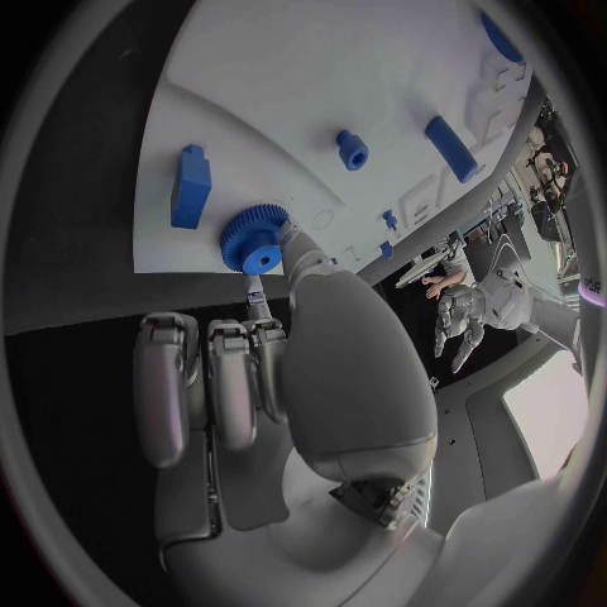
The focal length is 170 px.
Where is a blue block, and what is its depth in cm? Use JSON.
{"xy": [190, 186], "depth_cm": 5.2}
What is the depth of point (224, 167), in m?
0.077
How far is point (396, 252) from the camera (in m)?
0.394
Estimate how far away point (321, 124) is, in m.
0.067
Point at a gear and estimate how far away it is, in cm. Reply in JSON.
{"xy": [252, 237], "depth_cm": 11.7}
